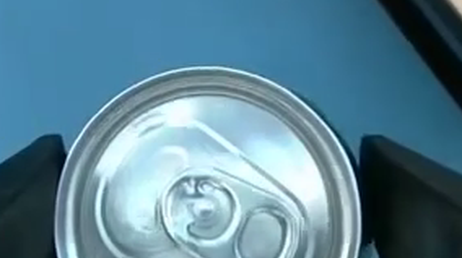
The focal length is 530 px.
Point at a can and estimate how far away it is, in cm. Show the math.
Location: (210, 195)
Edges: (57, 213), (360, 213)
Span in the image = 360 − 57 = 303 px
Real span ≈ 5.2 cm
Distance = focal length × real span / span in the image = 530 × 5.2 / 303 = 9.1 cm
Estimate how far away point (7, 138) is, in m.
0.184
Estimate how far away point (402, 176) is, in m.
0.087
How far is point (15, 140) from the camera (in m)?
0.184
